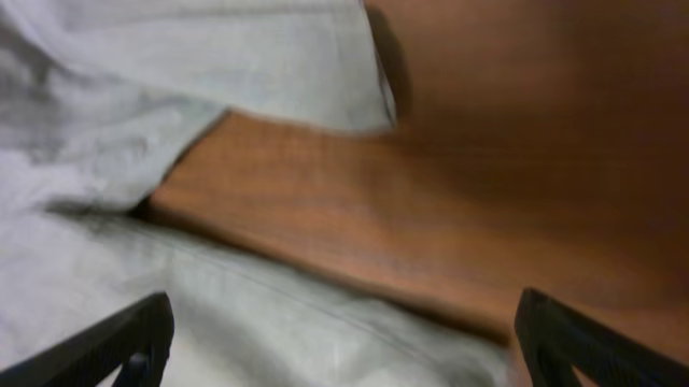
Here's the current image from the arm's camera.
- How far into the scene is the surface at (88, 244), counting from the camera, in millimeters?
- 235mm
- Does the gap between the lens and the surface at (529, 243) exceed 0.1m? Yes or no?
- yes
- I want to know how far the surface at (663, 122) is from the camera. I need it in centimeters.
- 16cm
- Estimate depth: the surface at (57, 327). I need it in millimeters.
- 239mm
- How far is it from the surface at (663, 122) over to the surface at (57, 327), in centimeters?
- 38cm
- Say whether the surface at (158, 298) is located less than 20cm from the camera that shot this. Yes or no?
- yes
